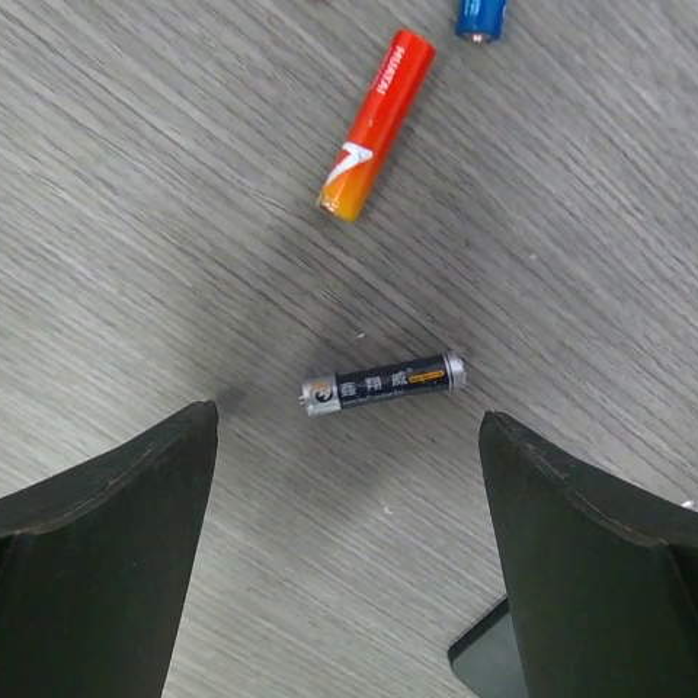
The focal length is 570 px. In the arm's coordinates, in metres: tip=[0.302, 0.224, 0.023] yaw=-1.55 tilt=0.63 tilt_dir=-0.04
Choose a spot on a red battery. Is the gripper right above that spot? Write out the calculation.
Red battery: at (399, 80)
Where the gripper would land: (346, 417)
Gap right in the image ≈ 0.011 m
Gap up in the image ≈ 0.081 m
Image right, in the arm's axes = (cos(yaw), sin(yaw)) = (cos(-1.55), sin(-1.55)) = (0.021, -1.000)
Image up, in the arm's axes = (-sin(yaw), cos(yaw)) = (1.000, 0.021)
Move = gap right × image right + gap up × image up = 0.011 × (0.021, -1.000) + 0.081 × (1.000, 0.021) = (0.081, -0.009) m
Target = tip + move = (0.302, 0.224) + (0.081, -0.009) = (0.383, 0.215) m
Distance to move = √(0.081² + (-0.009)²) = 0.081 m
Lined up (within 0.02 m)? 0.081 ≥ 0.02, so no
